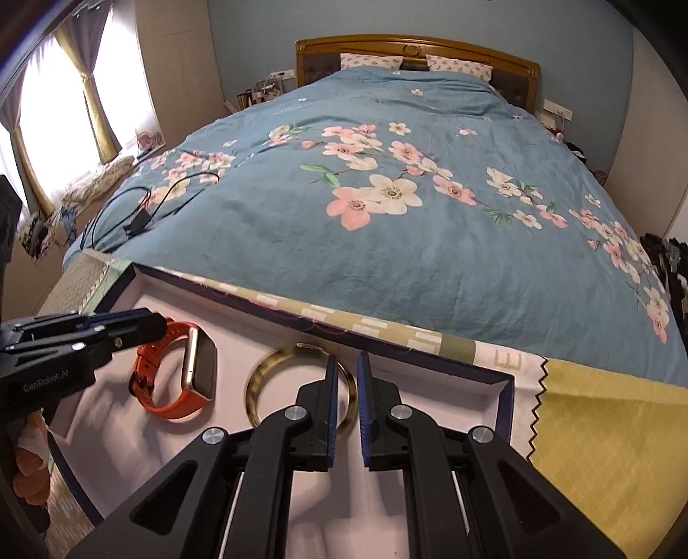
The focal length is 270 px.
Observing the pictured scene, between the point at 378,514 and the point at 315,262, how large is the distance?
280 mm

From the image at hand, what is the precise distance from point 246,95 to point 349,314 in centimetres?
243.7

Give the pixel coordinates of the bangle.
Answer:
[264, 372]

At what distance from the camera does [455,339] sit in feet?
0.50

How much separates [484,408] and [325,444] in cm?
10.5

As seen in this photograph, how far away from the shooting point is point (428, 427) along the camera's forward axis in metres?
0.06

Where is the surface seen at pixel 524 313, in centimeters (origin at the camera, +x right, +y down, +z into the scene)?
(21.3, 1.8, 26.3)

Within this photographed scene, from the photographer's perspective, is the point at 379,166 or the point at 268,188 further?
the point at 379,166

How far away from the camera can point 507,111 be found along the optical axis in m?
0.98

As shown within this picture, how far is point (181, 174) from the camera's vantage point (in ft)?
2.04

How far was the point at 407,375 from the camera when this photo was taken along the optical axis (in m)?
0.14

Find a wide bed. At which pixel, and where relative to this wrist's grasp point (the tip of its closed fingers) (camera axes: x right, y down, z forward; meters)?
(430, 258), offset (0.100, -0.084, 0.172)

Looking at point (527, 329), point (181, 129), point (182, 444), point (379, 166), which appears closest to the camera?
point (182, 444)

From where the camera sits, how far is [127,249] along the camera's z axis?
405 mm

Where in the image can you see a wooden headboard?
(412,46)

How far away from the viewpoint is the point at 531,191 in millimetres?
467

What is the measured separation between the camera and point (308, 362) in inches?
6.02

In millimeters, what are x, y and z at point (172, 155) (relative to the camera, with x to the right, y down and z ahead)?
(-642, -527, 720)

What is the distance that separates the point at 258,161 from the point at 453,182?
37.2 cm

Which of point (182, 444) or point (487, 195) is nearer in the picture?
point (182, 444)
